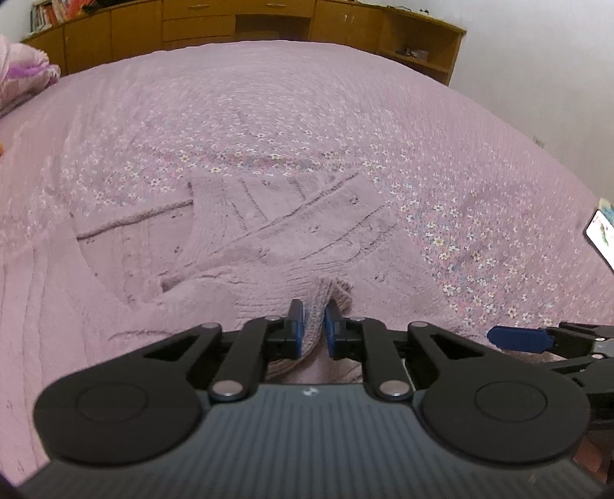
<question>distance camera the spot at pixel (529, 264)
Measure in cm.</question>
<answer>From the lens, the spot at pixel (529, 264) is about 25.2cm away.</answer>
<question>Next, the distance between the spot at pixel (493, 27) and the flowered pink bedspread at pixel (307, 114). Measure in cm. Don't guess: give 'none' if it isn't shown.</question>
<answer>The actual distance between the spot at pixel (493, 27) and the flowered pink bedspread at pixel (307, 114) is close to 198.8cm.</answer>
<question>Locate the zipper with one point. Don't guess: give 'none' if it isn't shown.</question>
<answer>none</answer>
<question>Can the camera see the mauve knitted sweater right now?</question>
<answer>yep</answer>
